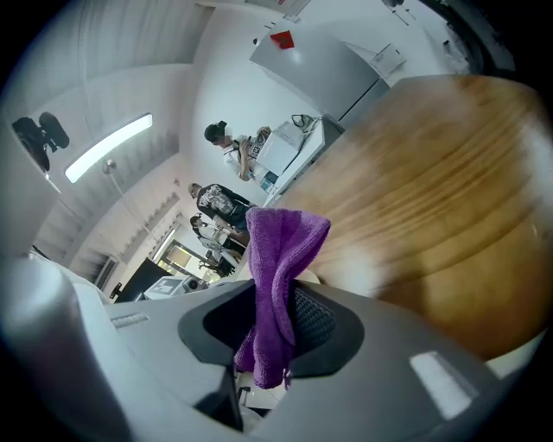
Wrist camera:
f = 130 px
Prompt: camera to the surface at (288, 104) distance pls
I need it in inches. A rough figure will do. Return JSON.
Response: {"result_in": 53}

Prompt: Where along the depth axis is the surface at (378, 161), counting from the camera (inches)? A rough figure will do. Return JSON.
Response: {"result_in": 8}

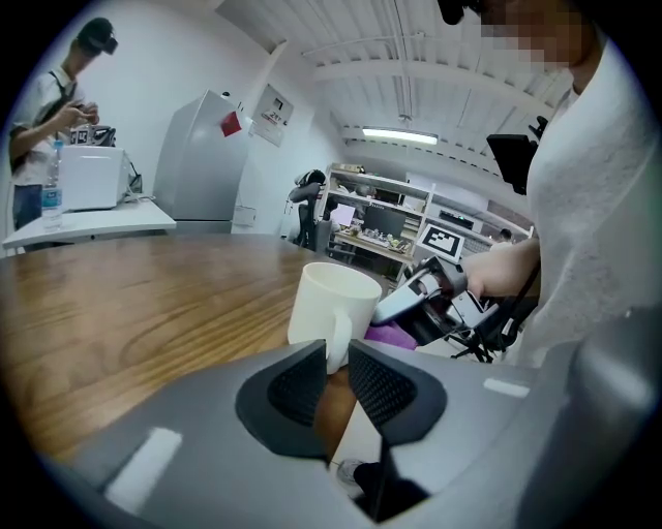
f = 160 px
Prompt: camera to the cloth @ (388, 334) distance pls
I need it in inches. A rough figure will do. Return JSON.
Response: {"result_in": 7}

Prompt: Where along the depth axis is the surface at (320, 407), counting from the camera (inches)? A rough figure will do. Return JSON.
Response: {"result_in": 4}

